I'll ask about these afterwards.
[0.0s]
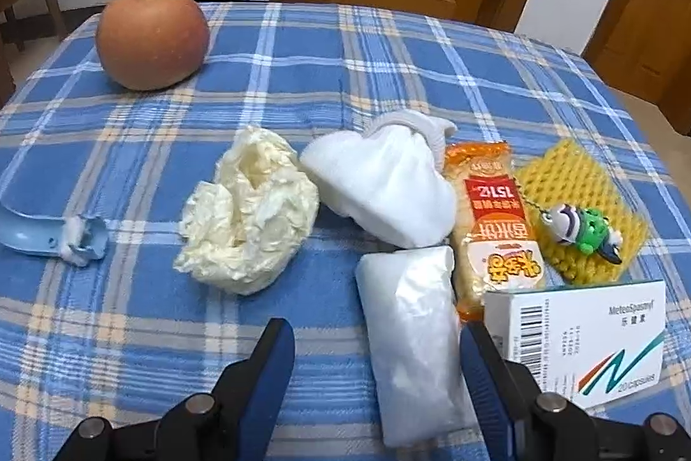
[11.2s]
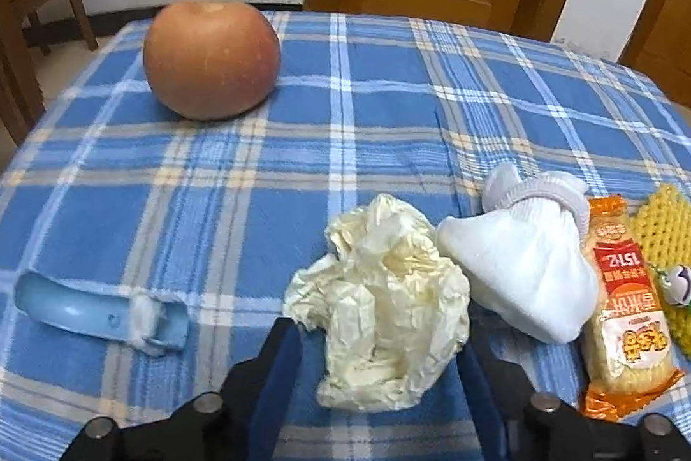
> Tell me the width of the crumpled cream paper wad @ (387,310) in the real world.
1.6 in
